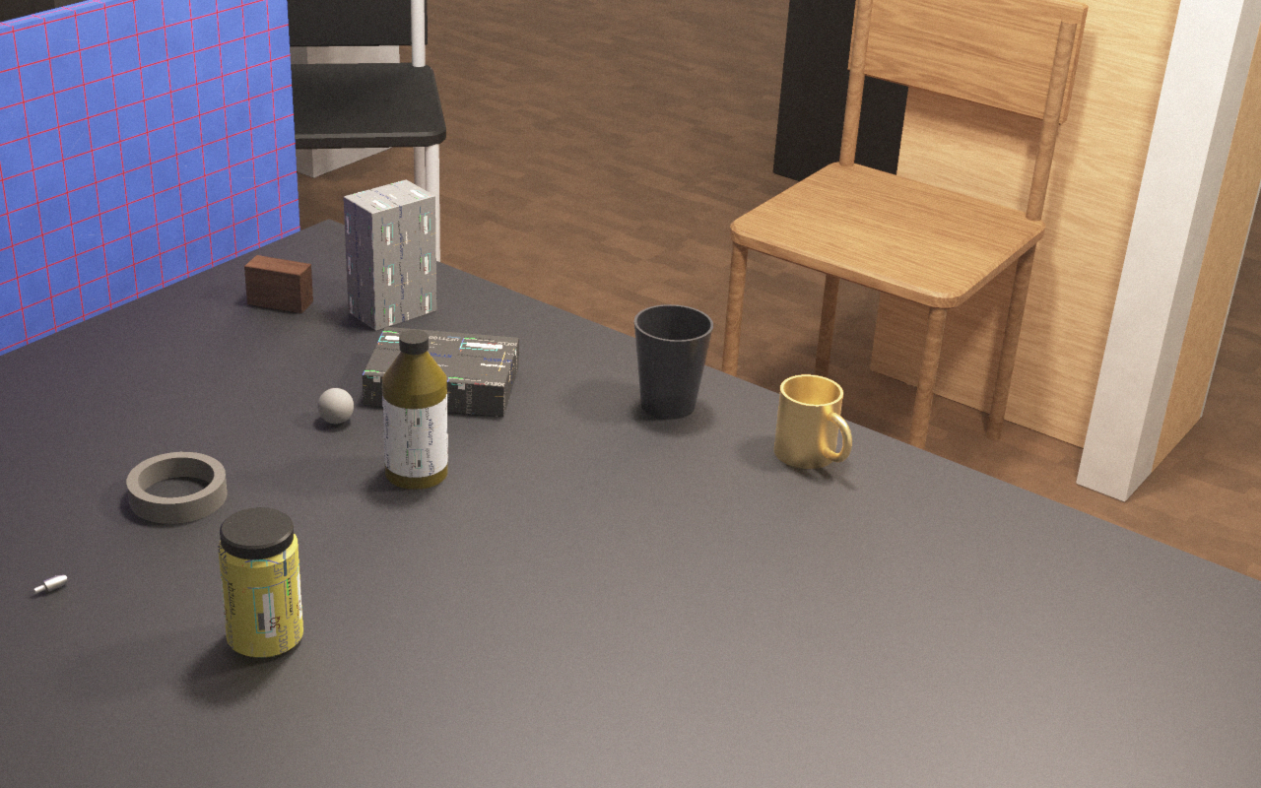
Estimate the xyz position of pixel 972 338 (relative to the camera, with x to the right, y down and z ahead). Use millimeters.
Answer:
(666, -108, 3208)

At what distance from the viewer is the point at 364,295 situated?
2032 mm

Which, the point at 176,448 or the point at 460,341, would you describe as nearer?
the point at 176,448

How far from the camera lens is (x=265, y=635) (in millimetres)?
1468

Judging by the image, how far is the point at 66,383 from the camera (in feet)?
6.204

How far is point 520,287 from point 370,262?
1.655 meters

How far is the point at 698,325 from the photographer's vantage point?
189.0cm

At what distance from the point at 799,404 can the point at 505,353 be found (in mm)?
363

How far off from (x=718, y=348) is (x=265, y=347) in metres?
1.583

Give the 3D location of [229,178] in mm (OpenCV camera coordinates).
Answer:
(-546, -293, 2241)

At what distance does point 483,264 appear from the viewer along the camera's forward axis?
3737mm

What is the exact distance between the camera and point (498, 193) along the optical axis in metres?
4.092

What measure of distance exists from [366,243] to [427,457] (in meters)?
0.380

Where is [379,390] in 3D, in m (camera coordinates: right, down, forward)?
(-0.284, -0.004, 1.869)

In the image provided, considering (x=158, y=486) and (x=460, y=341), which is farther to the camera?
(x=460, y=341)

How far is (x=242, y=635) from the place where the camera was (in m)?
1.469

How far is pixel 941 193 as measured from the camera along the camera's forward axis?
3031 mm

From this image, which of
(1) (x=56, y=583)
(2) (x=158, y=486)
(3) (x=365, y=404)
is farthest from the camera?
(3) (x=365, y=404)

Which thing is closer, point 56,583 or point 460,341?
point 56,583

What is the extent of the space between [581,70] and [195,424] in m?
3.271

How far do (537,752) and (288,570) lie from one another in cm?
27.2

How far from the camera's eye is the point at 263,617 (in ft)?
4.780

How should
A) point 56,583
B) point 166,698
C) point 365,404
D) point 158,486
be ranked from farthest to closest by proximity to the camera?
point 365,404
point 158,486
point 56,583
point 166,698
